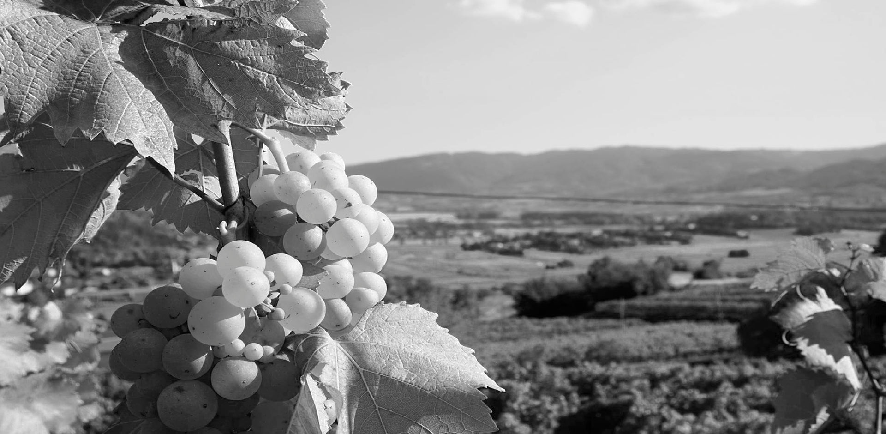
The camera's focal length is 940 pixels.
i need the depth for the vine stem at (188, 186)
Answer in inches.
It's about 10.6 in away.
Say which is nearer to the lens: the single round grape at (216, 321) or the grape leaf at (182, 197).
That would be the single round grape.
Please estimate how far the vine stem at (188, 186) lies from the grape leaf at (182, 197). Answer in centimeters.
They're about 4.0 cm apart.
